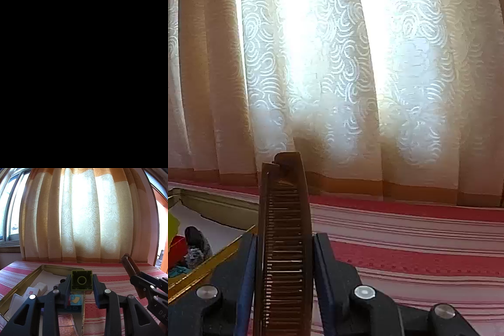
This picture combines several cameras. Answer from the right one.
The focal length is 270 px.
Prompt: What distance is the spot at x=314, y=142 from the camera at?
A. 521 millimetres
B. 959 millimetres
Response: A. 521 millimetres

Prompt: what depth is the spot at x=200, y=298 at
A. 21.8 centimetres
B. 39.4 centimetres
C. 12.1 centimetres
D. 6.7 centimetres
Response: D. 6.7 centimetres

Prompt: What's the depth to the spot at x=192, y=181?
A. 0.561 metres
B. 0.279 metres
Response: A. 0.561 metres

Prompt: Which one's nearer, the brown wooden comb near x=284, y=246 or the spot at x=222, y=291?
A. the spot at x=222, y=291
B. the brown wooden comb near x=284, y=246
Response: A. the spot at x=222, y=291

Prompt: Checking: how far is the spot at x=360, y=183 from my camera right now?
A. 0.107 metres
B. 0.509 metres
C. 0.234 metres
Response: B. 0.509 metres

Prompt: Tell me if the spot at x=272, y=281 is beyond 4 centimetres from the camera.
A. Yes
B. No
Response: A. Yes

